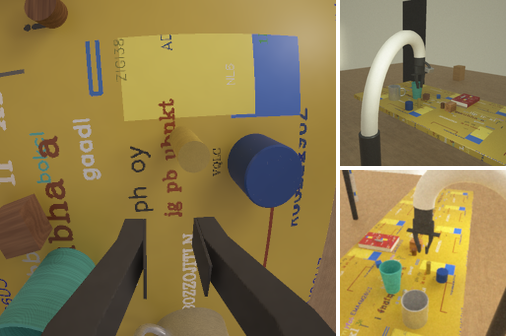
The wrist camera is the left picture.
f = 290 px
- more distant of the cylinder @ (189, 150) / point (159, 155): Point (159, 155)
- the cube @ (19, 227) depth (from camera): 20.2 cm
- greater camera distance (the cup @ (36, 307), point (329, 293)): Point (329, 293)
